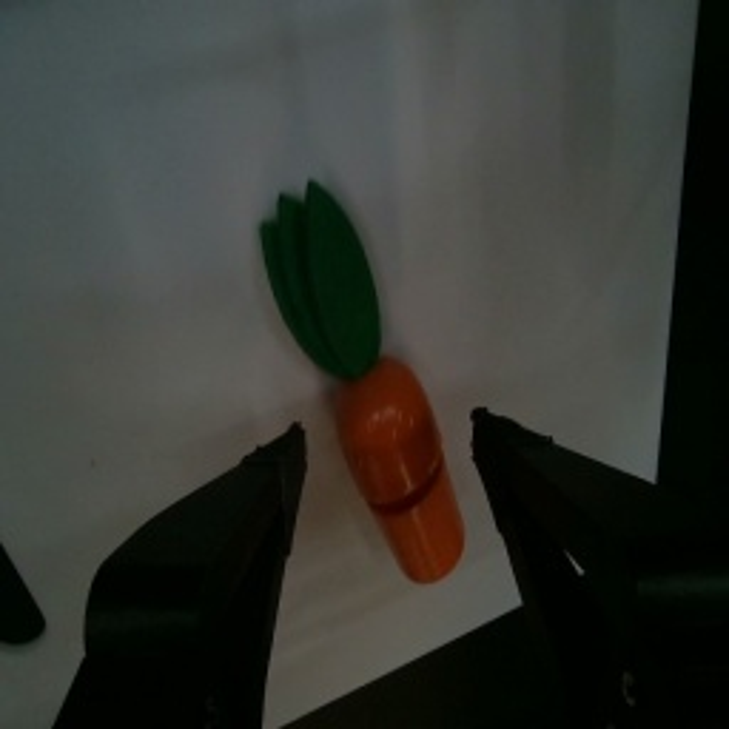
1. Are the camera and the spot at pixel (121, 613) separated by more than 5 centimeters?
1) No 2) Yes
2
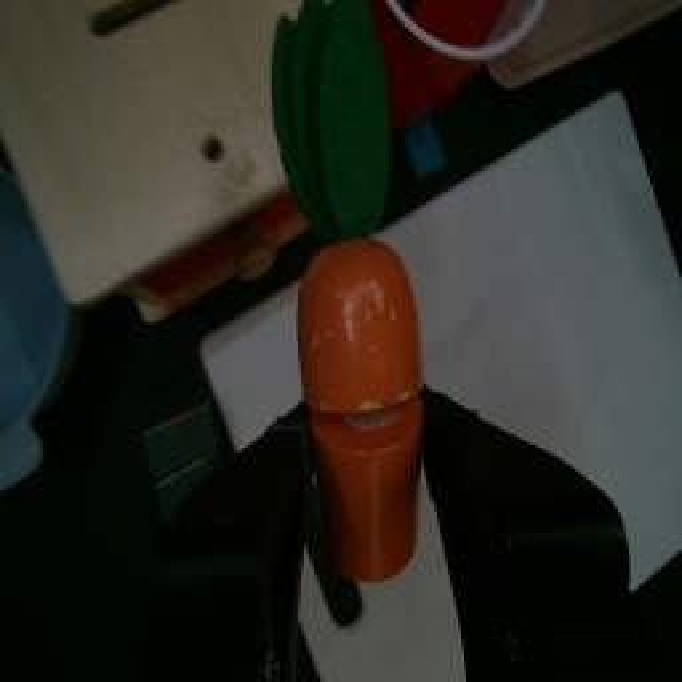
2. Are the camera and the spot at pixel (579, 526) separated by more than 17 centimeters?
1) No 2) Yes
1
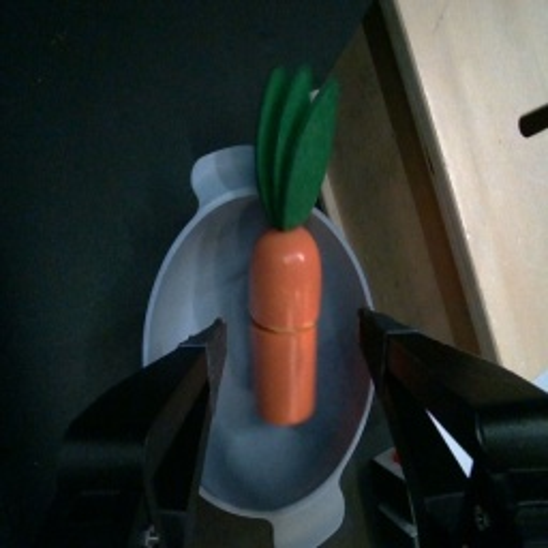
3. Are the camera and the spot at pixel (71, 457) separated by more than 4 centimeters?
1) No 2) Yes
2
